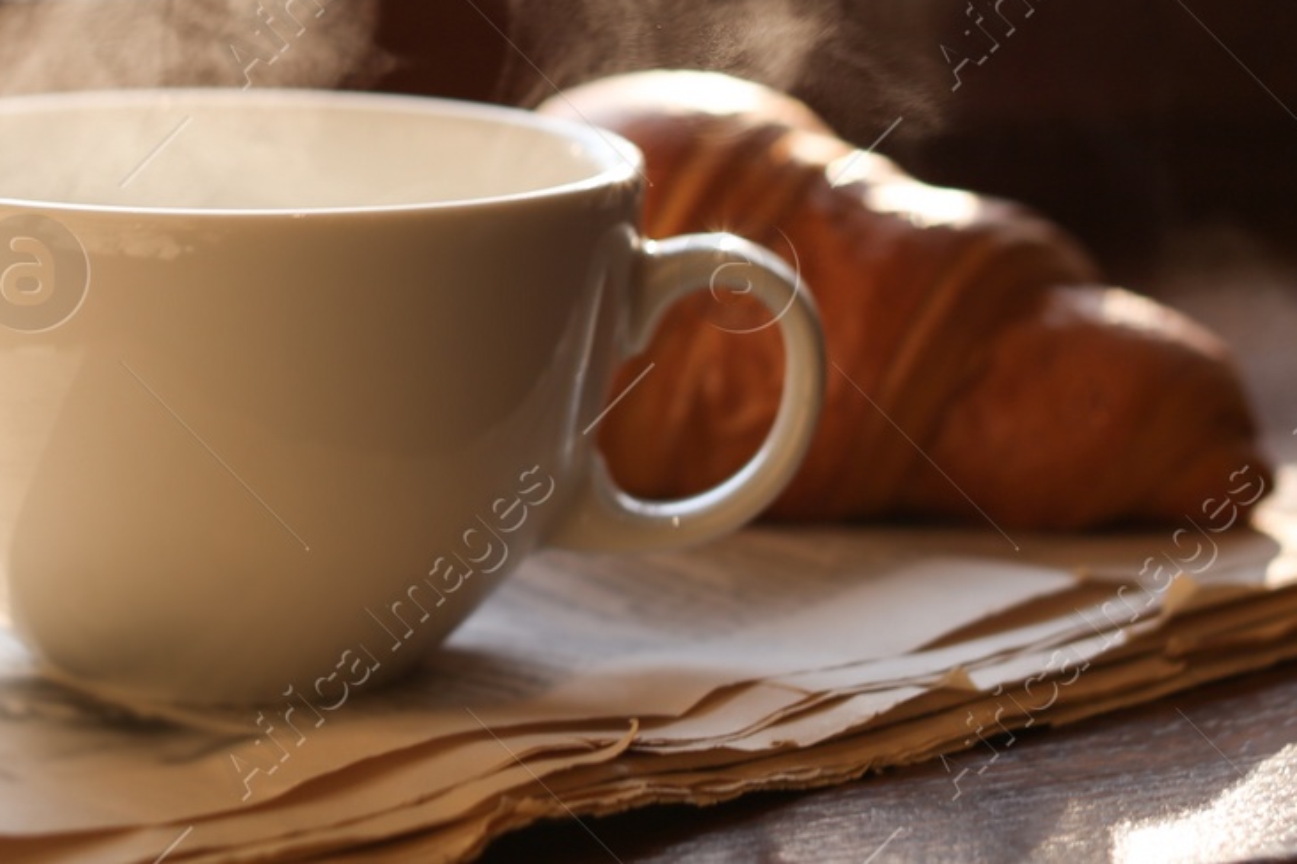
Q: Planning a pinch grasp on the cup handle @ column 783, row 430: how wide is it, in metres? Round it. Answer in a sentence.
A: To grasp the cup handle @ column 783, row 430, the gripper must open about 0.03 metres.
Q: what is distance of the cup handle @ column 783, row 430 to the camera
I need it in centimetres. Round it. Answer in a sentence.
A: From where the picture was taken, the cup handle @ column 783, row 430 is about 50 centimetres away.
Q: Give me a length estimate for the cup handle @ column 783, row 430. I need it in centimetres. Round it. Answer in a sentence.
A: The longest visible dimension of the cup handle @ column 783, row 430 is 4 centimetres.
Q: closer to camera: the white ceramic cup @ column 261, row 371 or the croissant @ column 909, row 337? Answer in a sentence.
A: Of the white ceramic cup @ column 261, row 371 and the croissant @ column 909, row 337, the camera is closer to the white ceramic cup.
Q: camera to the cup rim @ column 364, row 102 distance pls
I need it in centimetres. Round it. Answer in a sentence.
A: Looking through the camera, the cup rim @ column 364, row 102 is about 53 centimetres away.
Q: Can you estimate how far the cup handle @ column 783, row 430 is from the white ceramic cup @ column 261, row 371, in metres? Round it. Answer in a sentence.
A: Going straight from the white ceramic cup @ column 261, row 371 to the cup handle @ column 783, row 430 covers 0.08 metres.
